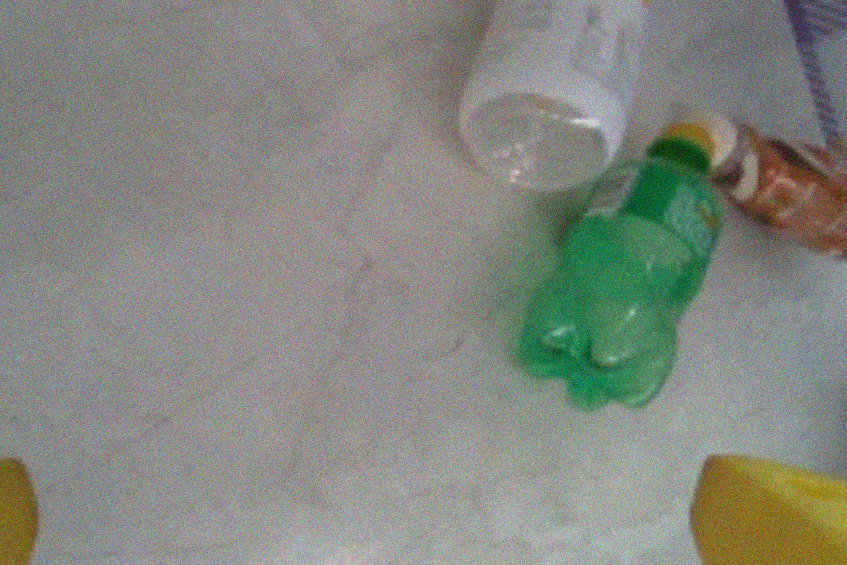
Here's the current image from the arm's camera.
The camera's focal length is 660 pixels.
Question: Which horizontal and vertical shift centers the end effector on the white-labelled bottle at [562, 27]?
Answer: right: 7.8 centimetres, then up: 3.8 centimetres

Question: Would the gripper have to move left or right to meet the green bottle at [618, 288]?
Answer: right

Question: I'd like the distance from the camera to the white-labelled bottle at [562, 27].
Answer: approx. 25.0 centimetres

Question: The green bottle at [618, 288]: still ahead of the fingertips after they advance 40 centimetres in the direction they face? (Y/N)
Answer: N

